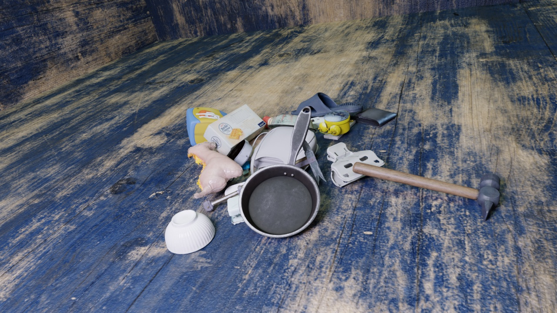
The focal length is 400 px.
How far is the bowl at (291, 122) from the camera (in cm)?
128.8
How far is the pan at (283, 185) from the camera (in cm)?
96.2
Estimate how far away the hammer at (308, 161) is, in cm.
103.2
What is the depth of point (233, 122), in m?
1.293
